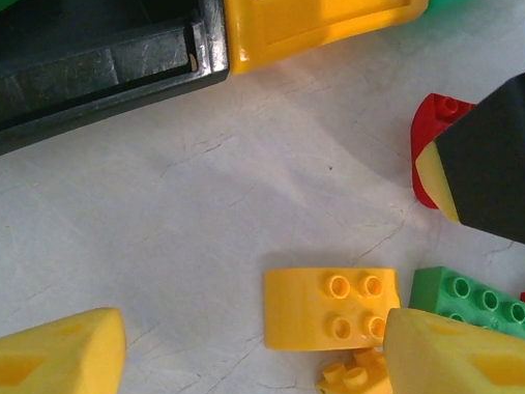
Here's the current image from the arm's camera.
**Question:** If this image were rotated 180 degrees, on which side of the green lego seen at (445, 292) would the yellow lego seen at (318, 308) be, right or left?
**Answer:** Right

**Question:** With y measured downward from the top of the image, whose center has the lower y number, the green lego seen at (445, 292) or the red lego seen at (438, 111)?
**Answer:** The red lego

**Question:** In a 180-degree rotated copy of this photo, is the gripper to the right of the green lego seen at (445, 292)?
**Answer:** Yes

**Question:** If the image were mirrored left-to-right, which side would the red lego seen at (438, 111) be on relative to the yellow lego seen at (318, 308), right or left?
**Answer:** Left

